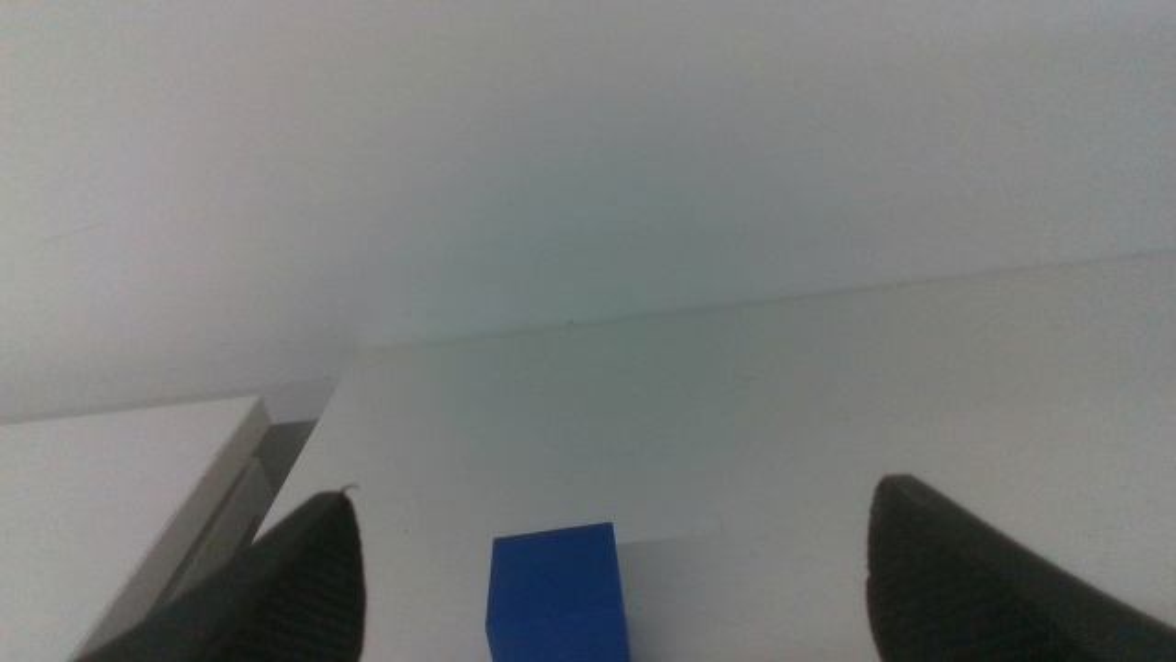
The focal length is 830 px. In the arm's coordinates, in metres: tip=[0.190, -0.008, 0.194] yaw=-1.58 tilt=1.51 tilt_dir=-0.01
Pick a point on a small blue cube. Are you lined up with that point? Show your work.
Small blue cube: pixel (554, 605)
Where the gripper would land if lowered vertically: below the image
Gap right in the image: about -0.032 m
Gap up in the image: about 0.139 m
Image right, in the arm's axes = (cos(yaw), sin(yaw)) = (cos(-1.58), sin(-1.58)) = (-0.009, -1.000)
Image up, in the arm's axes = (-sin(yaw), cos(yaw)) = (1.000, -0.009)
Move = gap right * image right + gap up * image up = -0.032 * (-0.009, -1.000) + 0.139 * (1.000, -0.009) = (0.139, 0.031) m
New position = tip + move = (0.190, -0.008) + (0.139, 0.031) = (0.329, 0.023) m
Length of the move = sqrt(0.139^2 + 0.031^2) = 0.142 m
Lined up (within 0.02 m)? 0.142 >= 0.02, so no
